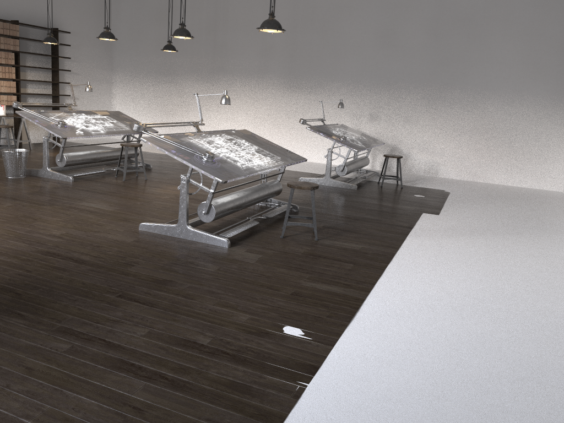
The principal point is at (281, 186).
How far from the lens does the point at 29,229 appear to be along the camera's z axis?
447 cm

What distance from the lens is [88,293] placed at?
10.4 ft

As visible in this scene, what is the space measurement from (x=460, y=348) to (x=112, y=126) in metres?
6.36

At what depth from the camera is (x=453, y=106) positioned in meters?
9.38

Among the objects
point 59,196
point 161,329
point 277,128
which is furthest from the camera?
point 277,128

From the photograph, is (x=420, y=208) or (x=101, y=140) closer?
(x=420, y=208)

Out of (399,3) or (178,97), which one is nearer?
(399,3)

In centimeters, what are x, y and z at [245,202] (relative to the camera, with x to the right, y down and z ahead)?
(-37, 17, 498)

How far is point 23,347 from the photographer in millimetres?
2492

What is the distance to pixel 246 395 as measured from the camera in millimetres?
2226

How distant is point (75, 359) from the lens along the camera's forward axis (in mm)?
2419

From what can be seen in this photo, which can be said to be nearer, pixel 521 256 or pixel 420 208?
pixel 521 256

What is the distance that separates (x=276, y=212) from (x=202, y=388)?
329 centimetres

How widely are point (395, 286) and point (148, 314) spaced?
6.00 feet

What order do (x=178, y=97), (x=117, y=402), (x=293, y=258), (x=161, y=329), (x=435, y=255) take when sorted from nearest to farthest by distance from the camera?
(x=117, y=402)
(x=161, y=329)
(x=293, y=258)
(x=435, y=255)
(x=178, y=97)

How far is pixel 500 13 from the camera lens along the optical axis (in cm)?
885

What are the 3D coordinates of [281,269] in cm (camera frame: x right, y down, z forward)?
(0, 66, 389)

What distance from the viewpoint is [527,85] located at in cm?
884

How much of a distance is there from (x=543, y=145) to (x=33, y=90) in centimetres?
1026

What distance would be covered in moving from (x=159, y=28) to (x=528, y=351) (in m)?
11.0

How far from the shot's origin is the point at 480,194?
314 inches

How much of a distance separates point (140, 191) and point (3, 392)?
4424 mm

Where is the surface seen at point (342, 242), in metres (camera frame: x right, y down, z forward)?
(0.59, 0.55, 4.76)
